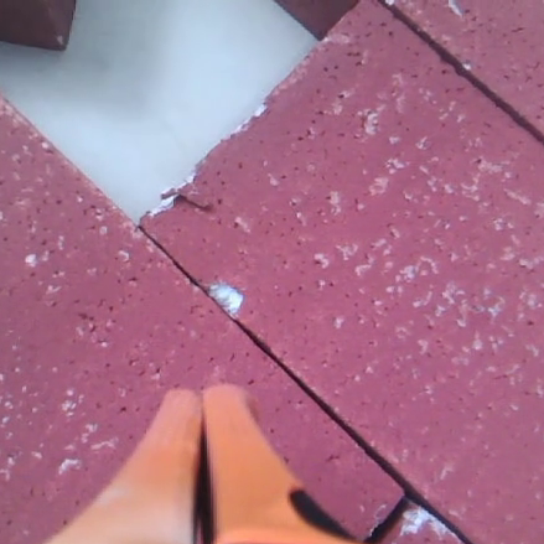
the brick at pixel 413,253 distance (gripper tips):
118 mm
